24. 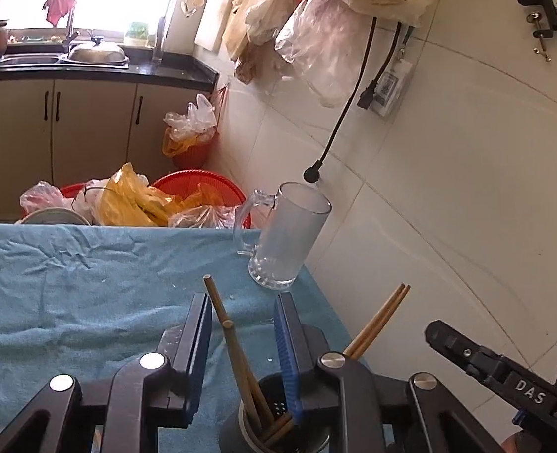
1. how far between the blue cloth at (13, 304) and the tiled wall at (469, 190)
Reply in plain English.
The distance is about 63.5 cm.
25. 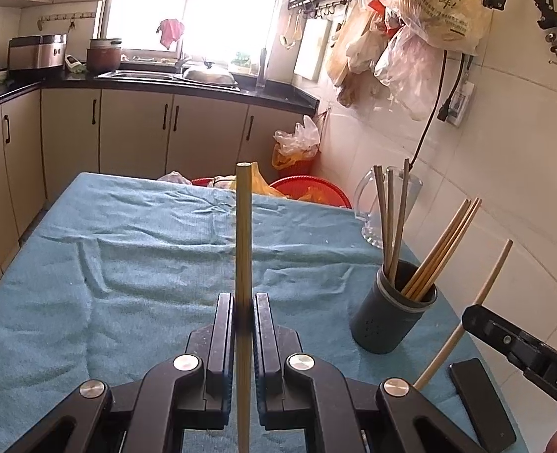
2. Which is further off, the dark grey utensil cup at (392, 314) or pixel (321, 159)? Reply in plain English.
Pixel (321, 159), by depth.
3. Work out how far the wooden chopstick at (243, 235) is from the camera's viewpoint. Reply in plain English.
About 10.8 cm from the camera.
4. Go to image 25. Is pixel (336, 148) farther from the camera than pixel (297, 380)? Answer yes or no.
Yes.
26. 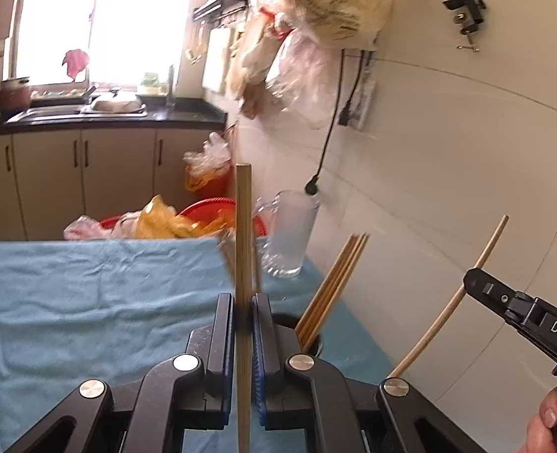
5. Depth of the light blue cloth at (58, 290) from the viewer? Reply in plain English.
I'd say 39.0 cm.
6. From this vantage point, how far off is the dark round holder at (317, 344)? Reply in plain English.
About 32.8 cm from the camera.
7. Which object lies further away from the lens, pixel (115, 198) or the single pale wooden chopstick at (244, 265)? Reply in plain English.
The more distant is pixel (115, 198).
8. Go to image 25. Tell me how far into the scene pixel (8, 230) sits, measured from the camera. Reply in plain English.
I'd estimate 99.1 cm.
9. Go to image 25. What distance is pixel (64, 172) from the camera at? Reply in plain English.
Somewhere near 133.2 cm.
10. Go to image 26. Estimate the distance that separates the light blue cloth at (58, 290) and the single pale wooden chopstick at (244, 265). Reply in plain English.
They're about 44.8 cm apart.
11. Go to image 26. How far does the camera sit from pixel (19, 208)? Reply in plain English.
About 112.1 cm from the camera.
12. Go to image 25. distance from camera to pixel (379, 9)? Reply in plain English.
Approximately 70.1 cm.
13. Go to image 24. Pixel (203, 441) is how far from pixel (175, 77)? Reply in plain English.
About 127.8 cm, straight-line.
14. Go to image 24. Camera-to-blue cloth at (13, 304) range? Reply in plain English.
That's 25.4 cm.
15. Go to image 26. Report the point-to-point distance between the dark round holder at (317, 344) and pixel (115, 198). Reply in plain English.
Around 136.1 cm, point to point.
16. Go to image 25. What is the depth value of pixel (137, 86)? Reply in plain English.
The depth is 121.4 cm.
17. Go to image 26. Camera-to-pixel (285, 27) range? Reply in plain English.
Maybe 67.5 cm.
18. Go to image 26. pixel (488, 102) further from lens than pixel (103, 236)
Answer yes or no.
No.
